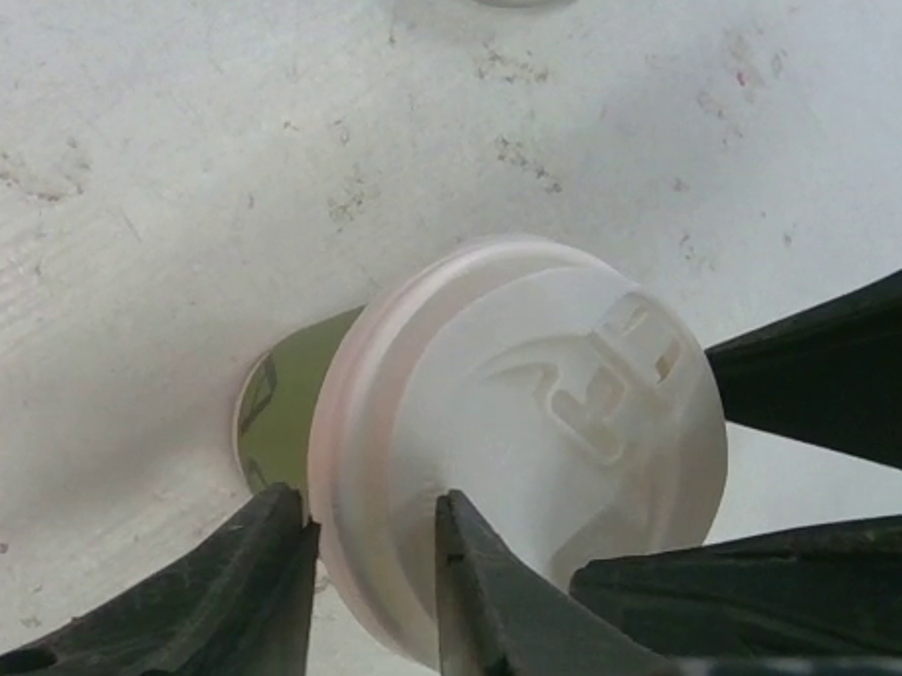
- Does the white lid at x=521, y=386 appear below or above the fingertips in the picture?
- The white lid at x=521, y=386 appears above the fingertips in the picture.
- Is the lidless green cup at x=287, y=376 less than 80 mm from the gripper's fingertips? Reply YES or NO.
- NO
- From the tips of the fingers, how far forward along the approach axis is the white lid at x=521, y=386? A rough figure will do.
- Close to 2 cm.
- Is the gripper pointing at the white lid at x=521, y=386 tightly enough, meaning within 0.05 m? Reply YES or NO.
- YES
